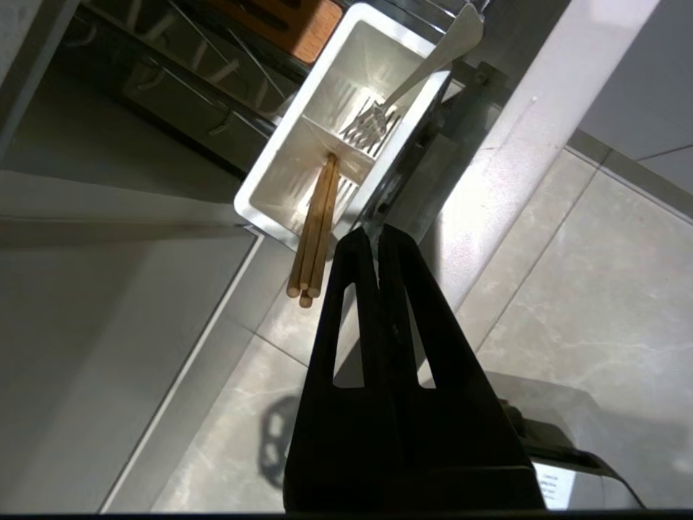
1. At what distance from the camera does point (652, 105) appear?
About 57 cm.
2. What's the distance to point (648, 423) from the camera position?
About 87 cm.
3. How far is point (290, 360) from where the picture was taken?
About 90 cm.
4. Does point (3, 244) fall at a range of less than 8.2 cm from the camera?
No.
